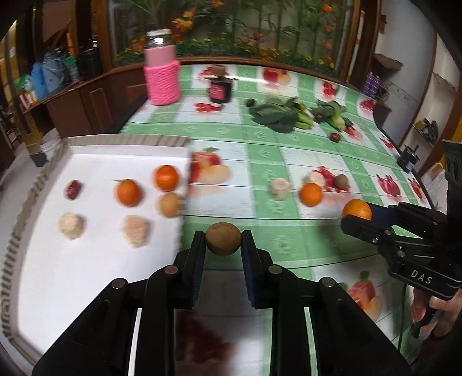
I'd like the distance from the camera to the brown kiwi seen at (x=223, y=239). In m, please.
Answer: Approximately 0.107m
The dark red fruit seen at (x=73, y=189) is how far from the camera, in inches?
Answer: Approximately 6.8in
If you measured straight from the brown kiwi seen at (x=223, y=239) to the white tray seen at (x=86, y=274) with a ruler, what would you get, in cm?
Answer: Approximately 15.2cm
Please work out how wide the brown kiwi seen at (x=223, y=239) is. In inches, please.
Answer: Approximately 0.9in
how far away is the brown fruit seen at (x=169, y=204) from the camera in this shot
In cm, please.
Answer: Approximately 17.3cm
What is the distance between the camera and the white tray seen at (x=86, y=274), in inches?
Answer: Approximately 5.0in
